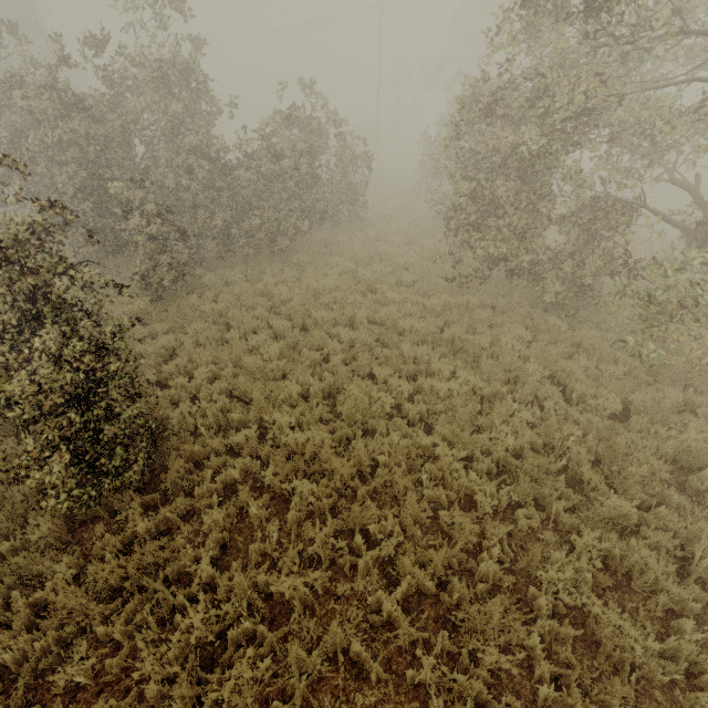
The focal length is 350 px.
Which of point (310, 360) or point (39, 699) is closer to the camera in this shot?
point (39, 699)

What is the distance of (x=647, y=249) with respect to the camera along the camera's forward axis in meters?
13.2

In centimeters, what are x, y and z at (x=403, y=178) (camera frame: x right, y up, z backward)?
(377, 1341, -2708)

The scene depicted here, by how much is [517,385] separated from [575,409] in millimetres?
1122

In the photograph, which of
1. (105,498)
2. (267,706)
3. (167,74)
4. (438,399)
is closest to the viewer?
(267,706)

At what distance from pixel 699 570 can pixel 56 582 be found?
801 cm

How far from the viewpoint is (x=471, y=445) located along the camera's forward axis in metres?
6.07

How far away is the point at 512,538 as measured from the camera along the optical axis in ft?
16.6

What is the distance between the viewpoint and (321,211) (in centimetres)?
1409

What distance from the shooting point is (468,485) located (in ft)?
18.0

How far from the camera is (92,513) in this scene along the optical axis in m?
5.33

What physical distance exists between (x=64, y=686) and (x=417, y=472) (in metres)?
4.77

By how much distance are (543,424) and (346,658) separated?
4.64 metres

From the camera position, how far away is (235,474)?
18.6 ft

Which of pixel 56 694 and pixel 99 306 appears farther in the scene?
pixel 99 306

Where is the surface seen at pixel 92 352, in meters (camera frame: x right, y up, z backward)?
(-3.35, 0.02, -4.53)

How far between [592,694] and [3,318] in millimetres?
9062

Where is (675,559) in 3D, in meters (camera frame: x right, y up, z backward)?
(4.13, -2.64, -4.55)

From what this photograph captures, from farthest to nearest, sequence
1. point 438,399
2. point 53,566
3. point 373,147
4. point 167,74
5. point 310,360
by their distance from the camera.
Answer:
point 373,147 → point 167,74 → point 310,360 → point 438,399 → point 53,566

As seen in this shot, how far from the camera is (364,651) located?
403 cm

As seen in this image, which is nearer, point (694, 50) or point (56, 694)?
point (56, 694)

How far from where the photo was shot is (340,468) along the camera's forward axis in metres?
5.48

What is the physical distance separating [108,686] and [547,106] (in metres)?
10.4
